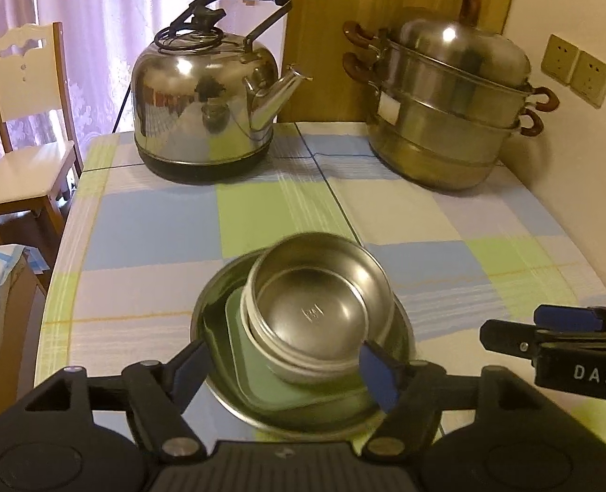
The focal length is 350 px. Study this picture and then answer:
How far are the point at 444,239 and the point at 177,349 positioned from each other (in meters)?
0.380

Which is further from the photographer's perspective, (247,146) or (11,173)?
(11,173)

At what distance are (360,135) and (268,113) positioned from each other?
10.71 inches

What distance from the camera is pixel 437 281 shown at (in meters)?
0.419

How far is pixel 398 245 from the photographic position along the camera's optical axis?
45.6cm

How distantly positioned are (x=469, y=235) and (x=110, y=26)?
54.95 inches

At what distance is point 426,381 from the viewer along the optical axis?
0.089 m

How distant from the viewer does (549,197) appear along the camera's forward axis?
590mm

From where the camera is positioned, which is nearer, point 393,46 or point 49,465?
point 49,465

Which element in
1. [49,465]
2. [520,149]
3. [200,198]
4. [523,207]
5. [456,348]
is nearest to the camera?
[49,465]

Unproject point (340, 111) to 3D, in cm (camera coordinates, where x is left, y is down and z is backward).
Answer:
(-7.9, -27.6, -67.9)

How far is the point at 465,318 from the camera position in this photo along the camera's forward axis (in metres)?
0.383

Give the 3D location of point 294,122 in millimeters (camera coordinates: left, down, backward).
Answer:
(16, -245, -666)

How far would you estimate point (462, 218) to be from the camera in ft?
1.706

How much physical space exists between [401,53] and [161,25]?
3.670ft

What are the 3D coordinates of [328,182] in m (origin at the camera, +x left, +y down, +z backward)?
(-0.040, -0.097, -0.533)

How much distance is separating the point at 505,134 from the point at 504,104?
66mm

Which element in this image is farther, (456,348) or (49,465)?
(456,348)

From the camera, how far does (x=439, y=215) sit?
51.7 centimetres

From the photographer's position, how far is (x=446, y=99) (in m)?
0.453

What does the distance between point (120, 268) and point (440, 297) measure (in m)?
0.381

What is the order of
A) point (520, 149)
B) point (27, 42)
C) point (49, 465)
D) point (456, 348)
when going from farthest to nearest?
point (27, 42) → point (520, 149) → point (456, 348) → point (49, 465)

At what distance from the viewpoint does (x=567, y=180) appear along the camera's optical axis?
54.0cm
